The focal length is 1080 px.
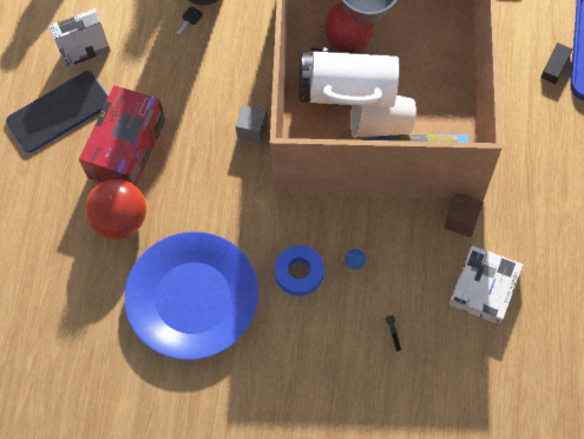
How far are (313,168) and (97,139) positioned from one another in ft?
1.02

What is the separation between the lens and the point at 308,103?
1.61 m

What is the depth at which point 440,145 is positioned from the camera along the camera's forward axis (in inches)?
54.89

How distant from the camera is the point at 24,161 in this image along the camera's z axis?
1589 millimetres

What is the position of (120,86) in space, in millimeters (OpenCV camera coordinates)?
(-258, -200, 1632)

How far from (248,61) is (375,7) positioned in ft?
0.70

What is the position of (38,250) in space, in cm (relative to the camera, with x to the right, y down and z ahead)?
(-35.9, 4.4, 153.6)

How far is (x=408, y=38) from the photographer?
5.408ft

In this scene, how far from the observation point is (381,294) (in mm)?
1499

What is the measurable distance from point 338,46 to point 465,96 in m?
0.20

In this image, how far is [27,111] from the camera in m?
1.61

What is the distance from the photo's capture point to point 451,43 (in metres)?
1.64

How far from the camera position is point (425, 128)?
159.0cm

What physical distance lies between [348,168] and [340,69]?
0.14 m

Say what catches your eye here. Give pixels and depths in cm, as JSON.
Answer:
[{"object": "plate", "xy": [191, 295], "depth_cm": 150.1}, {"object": "cup", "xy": [384, 119], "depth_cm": 149.3}, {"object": "box", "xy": [123, 136], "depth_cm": 152.8}]
